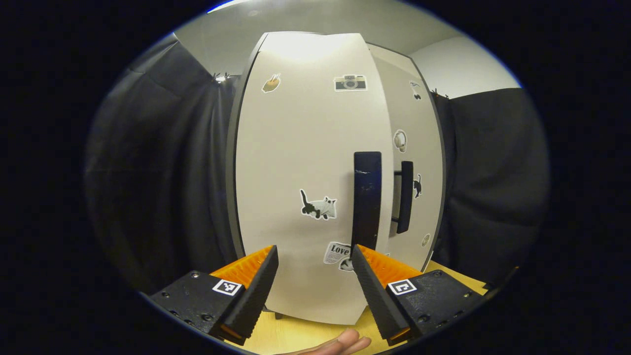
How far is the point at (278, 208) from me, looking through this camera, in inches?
7.7 in

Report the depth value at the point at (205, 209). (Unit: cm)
69.0 cm

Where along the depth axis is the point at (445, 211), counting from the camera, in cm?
72.6 cm

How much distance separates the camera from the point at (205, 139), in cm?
70.6 cm

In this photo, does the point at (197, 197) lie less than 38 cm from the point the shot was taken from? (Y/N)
N

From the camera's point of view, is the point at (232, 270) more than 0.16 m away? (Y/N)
N

